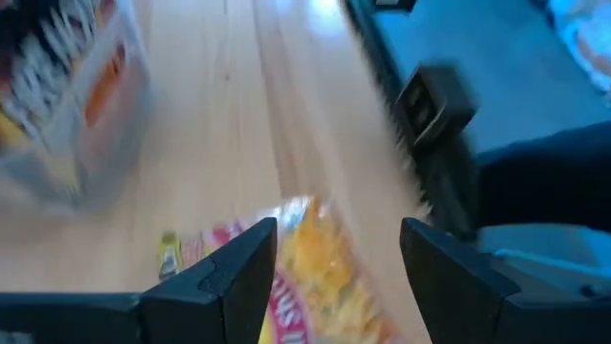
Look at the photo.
What depth would a depth sensor at the camera report for point (235, 322)? Round it. 7 centimeters from the camera.
Point (447, 264) or point (78, 87), which one's closer? Point (447, 264) is in front.
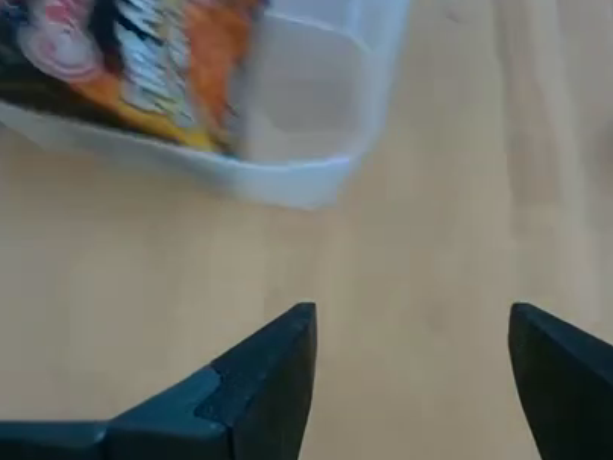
What depth would a depth sensor at the camera report for point (308, 204)? Round it. 27 centimeters from the camera.
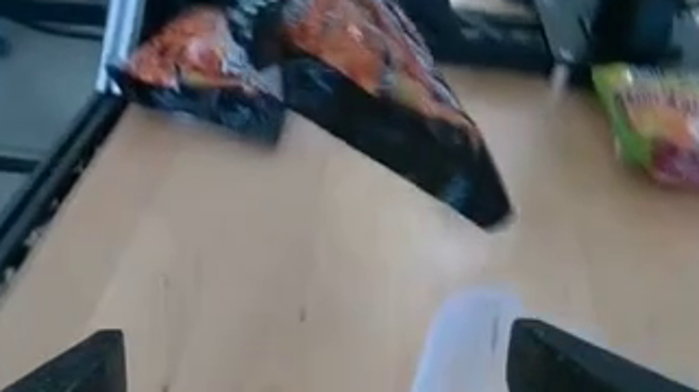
What depth would a depth sensor at the camera report for point (484, 7)? Round it. 63 centimeters from the camera.
